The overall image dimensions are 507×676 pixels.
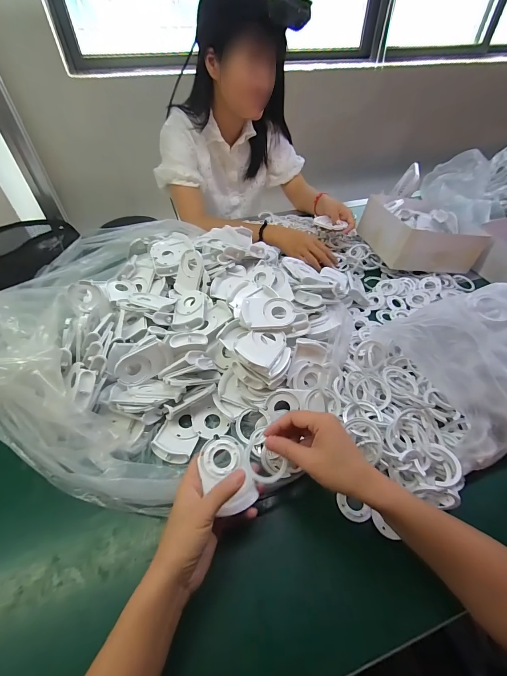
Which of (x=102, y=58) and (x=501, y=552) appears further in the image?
(x=102, y=58)

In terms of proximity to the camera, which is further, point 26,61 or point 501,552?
point 26,61

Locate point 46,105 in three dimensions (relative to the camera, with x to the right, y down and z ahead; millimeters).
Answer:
(-816, -914, 1144)

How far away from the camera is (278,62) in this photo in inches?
26.83

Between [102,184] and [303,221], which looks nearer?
[303,221]

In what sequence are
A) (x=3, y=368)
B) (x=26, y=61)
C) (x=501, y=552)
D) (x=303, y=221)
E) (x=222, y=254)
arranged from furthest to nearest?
(x=26, y=61), (x=303, y=221), (x=222, y=254), (x=3, y=368), (x=501, y=552)

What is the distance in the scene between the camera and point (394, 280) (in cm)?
64.2

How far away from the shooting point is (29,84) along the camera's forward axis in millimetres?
1083

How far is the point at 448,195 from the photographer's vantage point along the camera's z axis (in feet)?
2.62

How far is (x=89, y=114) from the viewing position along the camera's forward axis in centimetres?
124.9

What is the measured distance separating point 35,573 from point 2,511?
95 mm

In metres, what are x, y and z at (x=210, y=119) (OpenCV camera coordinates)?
(-0.114, -0.572, 0.762)

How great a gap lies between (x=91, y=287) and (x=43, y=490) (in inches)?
12.52

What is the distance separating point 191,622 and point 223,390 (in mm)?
255

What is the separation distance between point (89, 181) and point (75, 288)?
122.7 cm

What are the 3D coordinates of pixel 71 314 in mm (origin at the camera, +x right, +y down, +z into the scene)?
(-316, -41, 505)

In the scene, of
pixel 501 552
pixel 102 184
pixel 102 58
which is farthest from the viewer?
pixel 102 184

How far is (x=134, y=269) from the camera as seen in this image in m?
0.58

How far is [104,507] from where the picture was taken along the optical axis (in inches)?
14.35

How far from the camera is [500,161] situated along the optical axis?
917mm

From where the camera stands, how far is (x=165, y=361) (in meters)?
0.46

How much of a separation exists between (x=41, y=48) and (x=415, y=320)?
1542 millimetres

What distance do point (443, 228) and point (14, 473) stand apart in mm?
931
